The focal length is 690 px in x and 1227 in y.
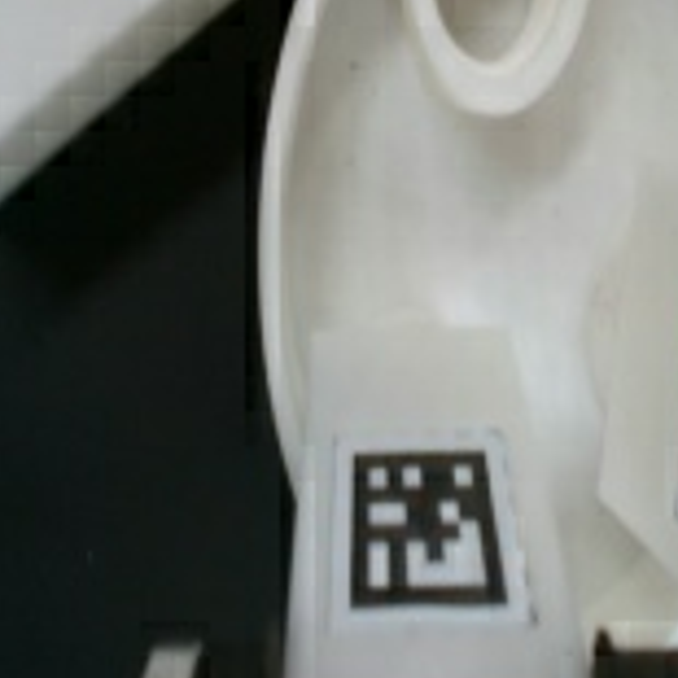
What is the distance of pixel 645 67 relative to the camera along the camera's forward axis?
0.462 ft

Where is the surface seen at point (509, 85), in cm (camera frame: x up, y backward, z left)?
(2.8, -13.1, -3.3)

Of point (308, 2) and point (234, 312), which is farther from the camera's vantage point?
point (234, 312)

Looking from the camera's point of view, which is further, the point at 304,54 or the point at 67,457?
the point at 67,457

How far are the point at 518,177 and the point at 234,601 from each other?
8.3cm

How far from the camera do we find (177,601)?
0.160m

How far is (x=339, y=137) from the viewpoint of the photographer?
14.0 cm

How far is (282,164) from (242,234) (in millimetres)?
34

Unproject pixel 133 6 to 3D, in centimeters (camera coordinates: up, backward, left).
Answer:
(3.2, -12.0, 3.5)

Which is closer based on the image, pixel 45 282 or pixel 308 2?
pixel 308 2

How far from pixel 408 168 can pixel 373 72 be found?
0.043 ft

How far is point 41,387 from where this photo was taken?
6.19 inches

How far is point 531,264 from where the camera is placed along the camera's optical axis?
0.478ft

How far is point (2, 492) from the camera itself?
0.522ft

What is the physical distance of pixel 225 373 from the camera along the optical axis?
15.6 centimetres

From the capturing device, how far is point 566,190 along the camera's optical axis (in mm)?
144

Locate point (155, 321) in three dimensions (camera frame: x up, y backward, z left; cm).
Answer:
(0.2, -15.5, 4.0)

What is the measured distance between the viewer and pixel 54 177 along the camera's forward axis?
15.3cm

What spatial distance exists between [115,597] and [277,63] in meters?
0.076

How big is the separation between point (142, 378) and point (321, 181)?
0.049 meters

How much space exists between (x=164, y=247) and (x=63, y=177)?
0.022 metres
